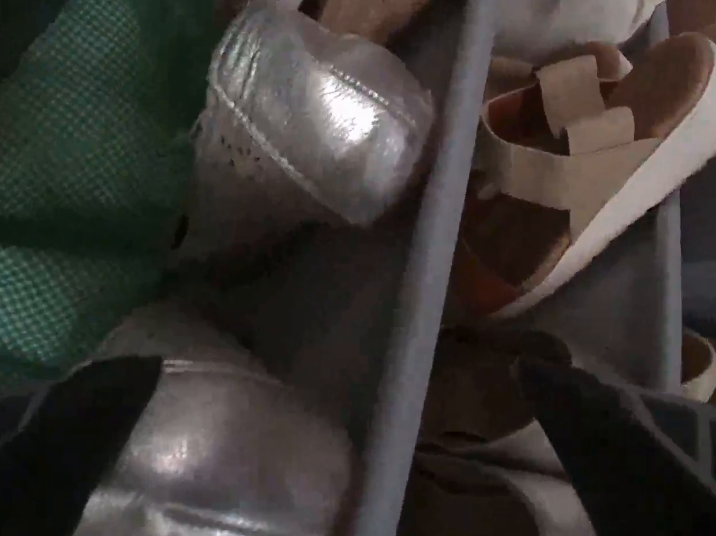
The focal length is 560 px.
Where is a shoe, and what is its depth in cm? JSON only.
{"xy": [579, 152], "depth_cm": 28.8}
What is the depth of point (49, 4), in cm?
37.7
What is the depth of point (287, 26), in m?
0.176
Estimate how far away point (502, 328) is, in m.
0.358
